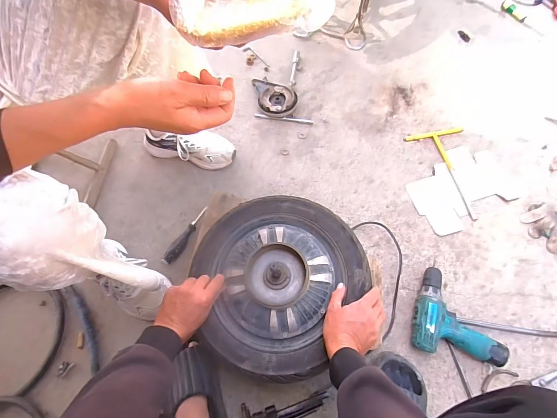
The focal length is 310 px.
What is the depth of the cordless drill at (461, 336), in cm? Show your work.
Opposite edges: (423, 274), (503, 366)
True size across the line of sight ≈ 27.3 cm
Size in the image = √((503 − 423)² + (366 − 274)²) = 122 px
Distance from the camera = focal length × true size / size in the image = 310 × 27.3 / 122 = 69.4 cm
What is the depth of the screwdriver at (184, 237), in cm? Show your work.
Opposite edges: (207, 207), (164, 262)
True size across the line of sight ≈ 18.1 cm
Size in the image = √((207 − 164)² + (262 − 207)²) = 70 px
Distance from the camera = focal length × true size / size in the image = 310 × 18.1 / 70 = 80.2 cm
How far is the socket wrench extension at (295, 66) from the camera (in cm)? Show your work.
Opposite edges: (297, 50), (291, 86)
True size across the line of sight ≈ 12.3 cm
Size in the image = √((297 − 291)² + (86 − 50)²) = 36 px
Distance from the camera = focal length × true size / size in the image = 310 × 12.3 / 36 = 105.9 cm
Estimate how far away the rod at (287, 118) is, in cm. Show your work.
Opposite edges: (254, 115), (314, 122)
True size across the line of sight ≈ 18.7 cm
Size in the image = √((314 − 254)² + (122 − 115)²) = 60 px
Distance from the camera = focal length × true size / size in the image = 310 × 18.7 / 60 = 96.6 cm
